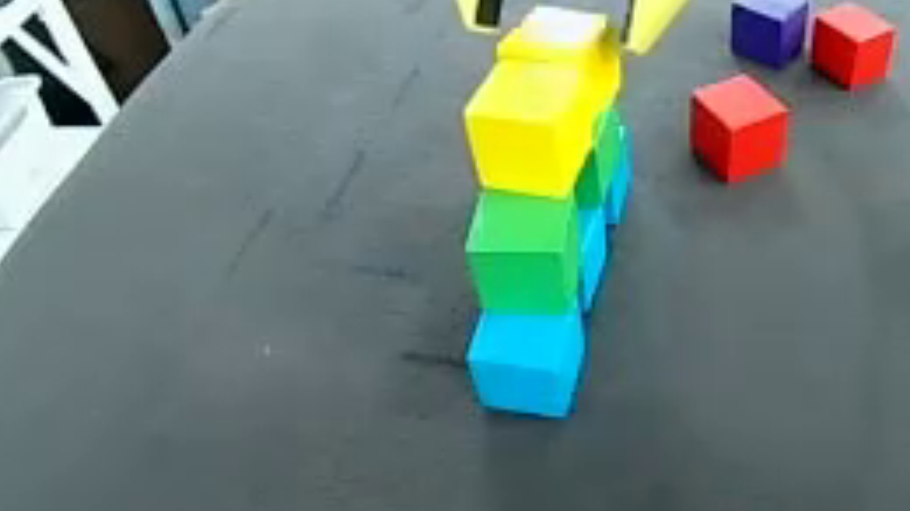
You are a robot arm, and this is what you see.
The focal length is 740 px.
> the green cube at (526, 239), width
0.034 metres or so.
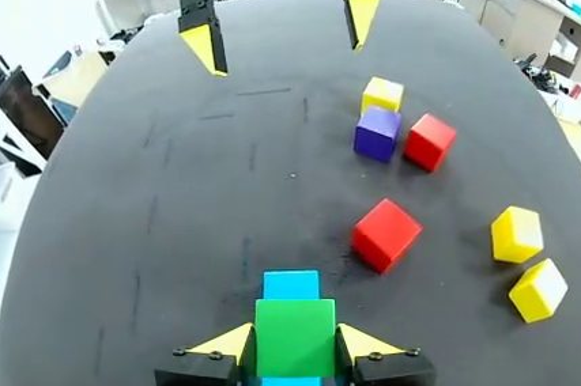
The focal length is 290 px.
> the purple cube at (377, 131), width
0.030 metres or so.
